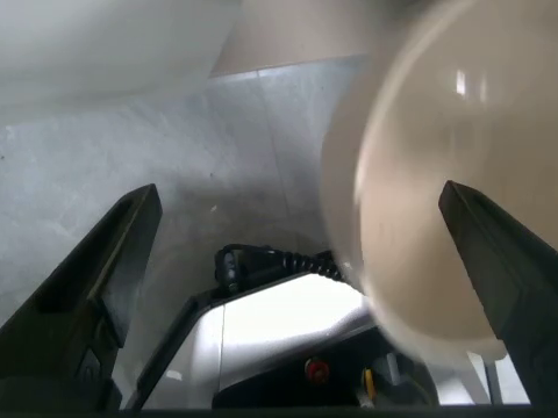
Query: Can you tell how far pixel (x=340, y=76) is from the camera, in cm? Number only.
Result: 68.8
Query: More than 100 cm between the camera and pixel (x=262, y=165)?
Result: No.
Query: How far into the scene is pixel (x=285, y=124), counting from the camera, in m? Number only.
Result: 0.660
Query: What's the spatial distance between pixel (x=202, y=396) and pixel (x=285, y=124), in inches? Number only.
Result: 17.3
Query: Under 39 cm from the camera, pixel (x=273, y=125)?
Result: No.
